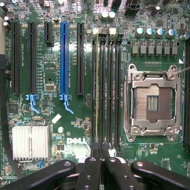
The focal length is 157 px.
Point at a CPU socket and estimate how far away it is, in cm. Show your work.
Position in the image: (153, 101)
Opposite edges: (151, 72), (152, 135)
Apparent size = sqrt((152 - 151)^2 + (135 - 72)^2) = 63 px
Actual size: about 8.2 cm
Distance = focal length * actual size / apparent size = 157 * 8.2 / 63 = 20.4 cm
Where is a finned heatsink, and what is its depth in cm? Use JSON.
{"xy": [30, 142], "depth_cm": 19.4}
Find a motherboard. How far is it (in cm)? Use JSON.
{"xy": [79, 118], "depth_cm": 20.4}
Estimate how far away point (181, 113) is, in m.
0.209
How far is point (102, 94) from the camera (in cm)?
20.2
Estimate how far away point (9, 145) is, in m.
0.199
